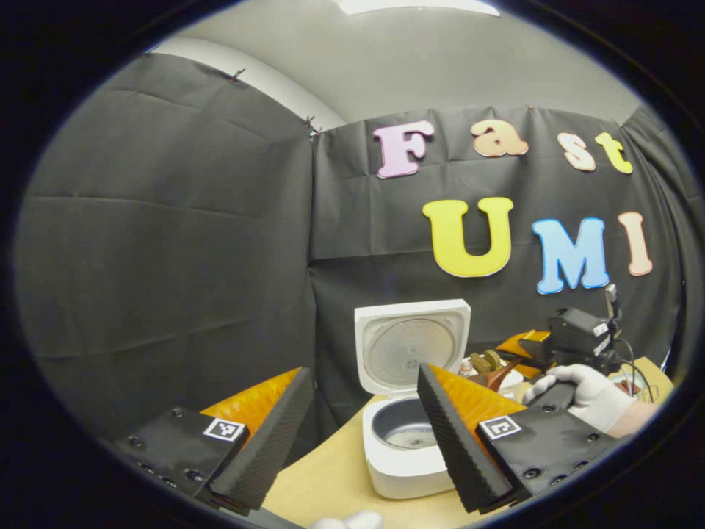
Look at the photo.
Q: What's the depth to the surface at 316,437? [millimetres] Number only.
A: 912
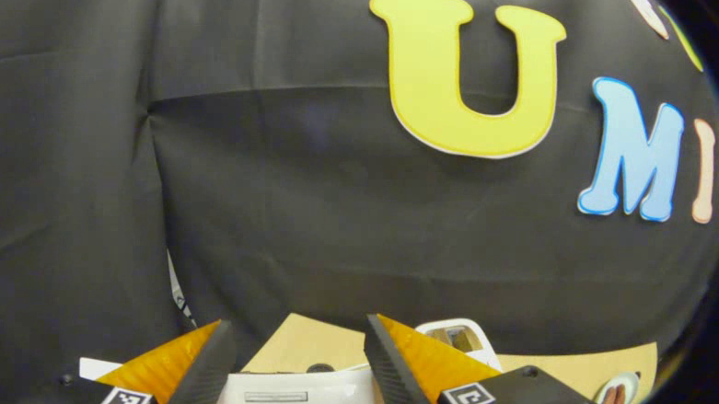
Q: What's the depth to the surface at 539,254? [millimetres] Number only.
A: 516
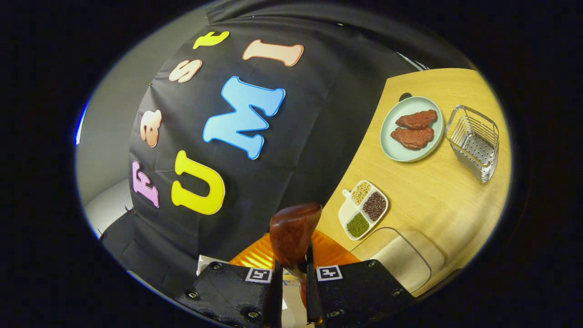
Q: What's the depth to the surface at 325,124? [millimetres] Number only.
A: 546
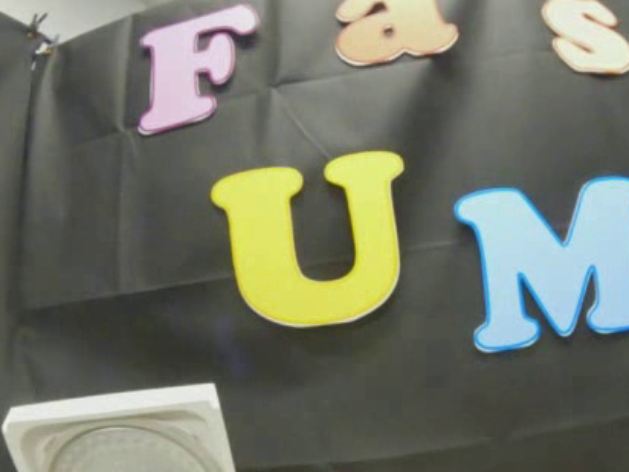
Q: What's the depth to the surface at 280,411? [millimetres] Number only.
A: 846
